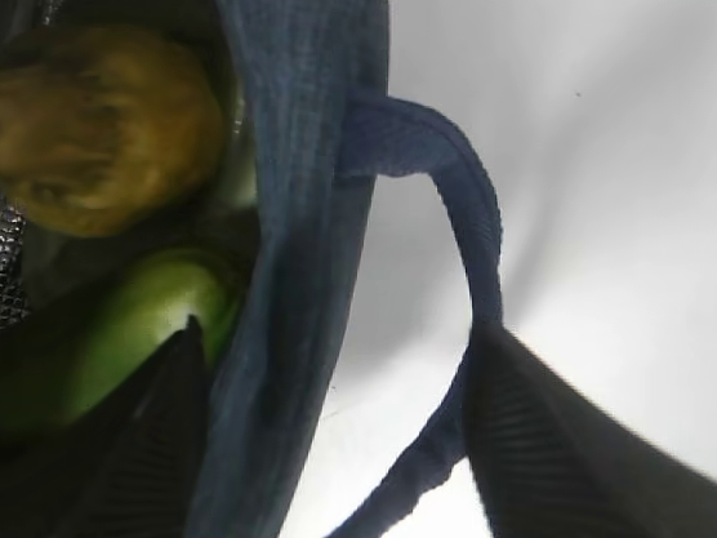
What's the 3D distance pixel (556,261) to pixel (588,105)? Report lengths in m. 0.074m
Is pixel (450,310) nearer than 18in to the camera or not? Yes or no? yes
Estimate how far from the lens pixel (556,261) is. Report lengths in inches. 11.7in
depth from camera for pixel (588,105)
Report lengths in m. 0.296m
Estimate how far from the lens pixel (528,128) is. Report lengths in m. 0.301m
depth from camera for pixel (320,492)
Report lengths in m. 0.313m
